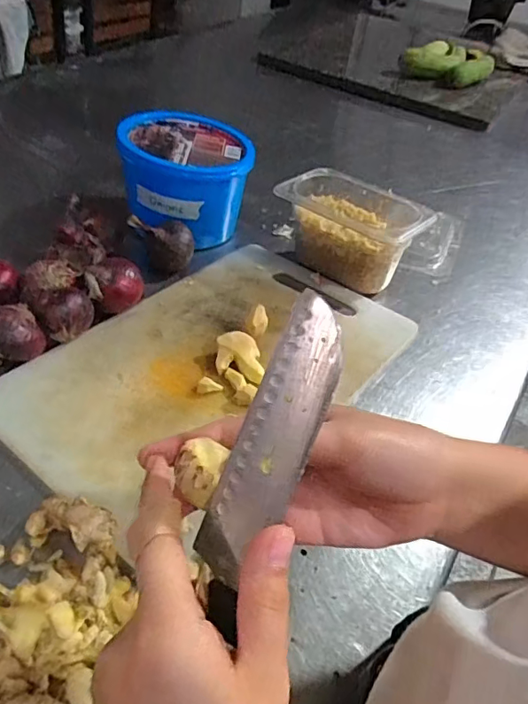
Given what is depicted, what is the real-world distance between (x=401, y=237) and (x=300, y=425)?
39.4 centimetres

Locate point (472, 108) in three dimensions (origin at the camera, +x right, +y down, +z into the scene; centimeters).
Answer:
(48.1, -56.2, 124.5)

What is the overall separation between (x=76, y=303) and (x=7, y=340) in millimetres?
75

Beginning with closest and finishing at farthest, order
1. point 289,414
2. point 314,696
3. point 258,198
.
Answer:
1. point 289,414
2. point 314,696
3. point 258,198

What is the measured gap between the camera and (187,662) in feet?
0.531

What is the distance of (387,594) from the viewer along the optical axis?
1.208 feet

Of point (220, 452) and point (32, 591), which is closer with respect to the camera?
point (220, 452)

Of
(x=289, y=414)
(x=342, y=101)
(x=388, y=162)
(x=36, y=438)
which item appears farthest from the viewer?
(x=342, y=101)

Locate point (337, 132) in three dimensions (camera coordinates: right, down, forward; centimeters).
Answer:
(15.2, -45.6, 110.5)

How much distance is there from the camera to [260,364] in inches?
19.95

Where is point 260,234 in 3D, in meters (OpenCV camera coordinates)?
(-0.006, -0.165, 0.732)

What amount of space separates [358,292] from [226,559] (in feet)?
1.533

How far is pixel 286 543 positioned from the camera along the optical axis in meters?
0.186

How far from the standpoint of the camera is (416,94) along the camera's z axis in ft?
4.119

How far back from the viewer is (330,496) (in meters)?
0.251

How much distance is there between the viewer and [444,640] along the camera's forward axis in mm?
208

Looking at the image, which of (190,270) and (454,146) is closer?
(190,270)

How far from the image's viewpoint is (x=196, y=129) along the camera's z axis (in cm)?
68.8

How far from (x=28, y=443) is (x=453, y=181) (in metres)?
0.837

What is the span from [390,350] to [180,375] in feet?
0.750

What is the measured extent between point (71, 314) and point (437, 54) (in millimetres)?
1227

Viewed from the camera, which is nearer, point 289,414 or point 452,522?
point 289,414

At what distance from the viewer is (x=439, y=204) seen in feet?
2.809
